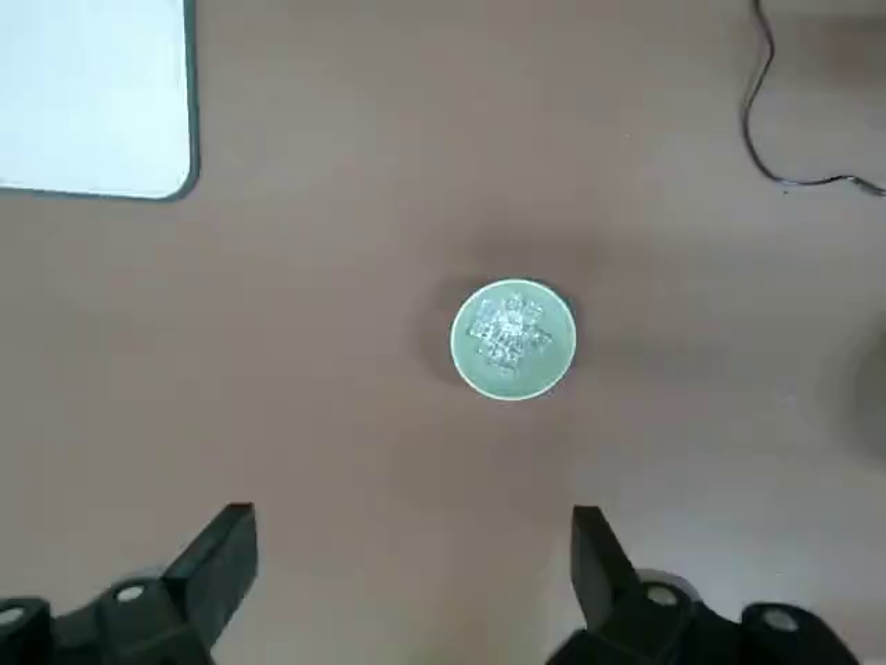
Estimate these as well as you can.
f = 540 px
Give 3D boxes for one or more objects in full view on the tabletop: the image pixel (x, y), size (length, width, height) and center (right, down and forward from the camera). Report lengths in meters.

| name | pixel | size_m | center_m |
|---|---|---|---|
| light green bowl | [536, 376] | [0.118, 0.116, 0.054] | [0.070, 0.005, 0.542] |

